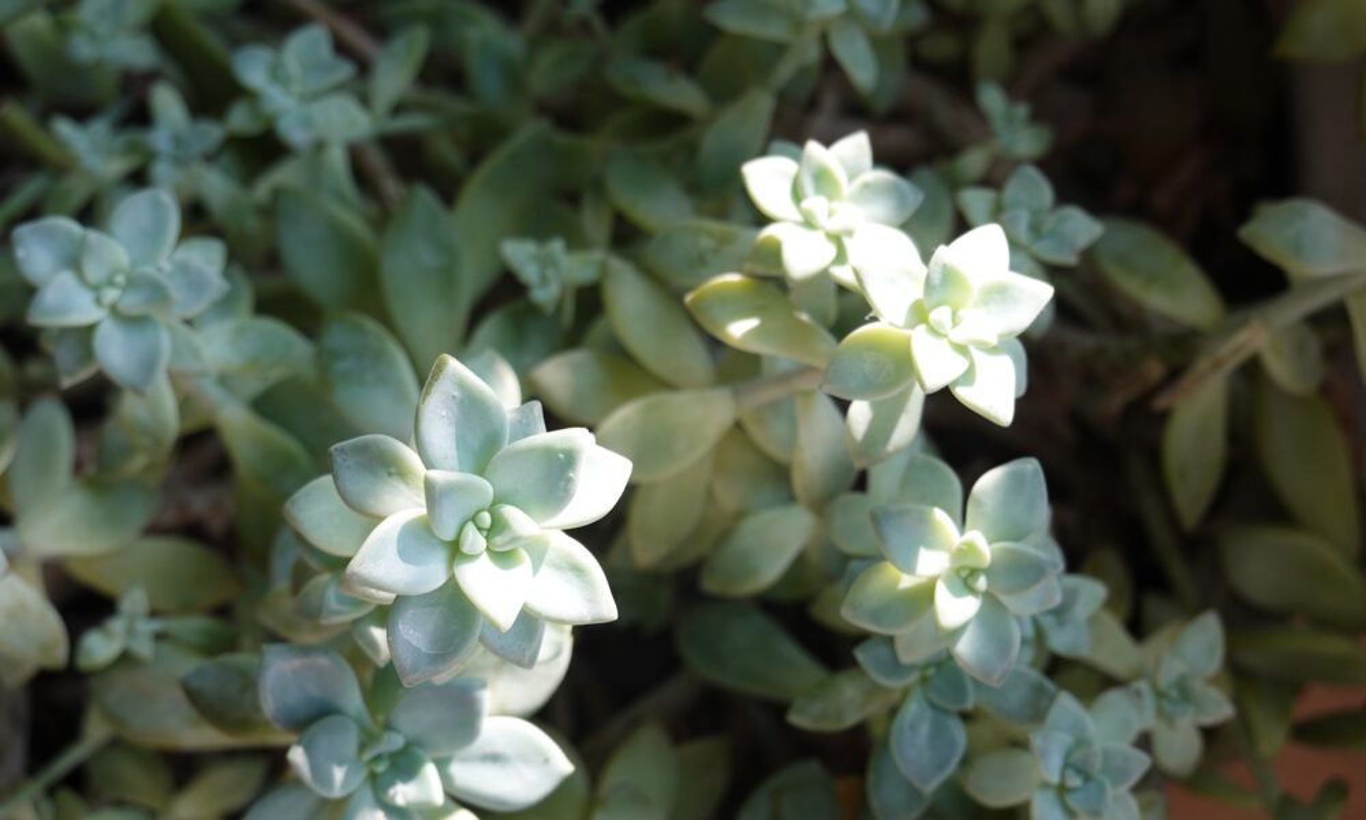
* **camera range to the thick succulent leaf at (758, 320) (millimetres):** 453
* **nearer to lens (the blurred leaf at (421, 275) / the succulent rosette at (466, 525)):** succulent rosette
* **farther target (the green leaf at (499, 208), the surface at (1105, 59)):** surface at (1105, 59)
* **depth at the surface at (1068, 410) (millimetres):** 582
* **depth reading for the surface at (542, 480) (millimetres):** 395
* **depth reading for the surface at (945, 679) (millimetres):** 456
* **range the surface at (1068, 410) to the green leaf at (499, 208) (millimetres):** 170
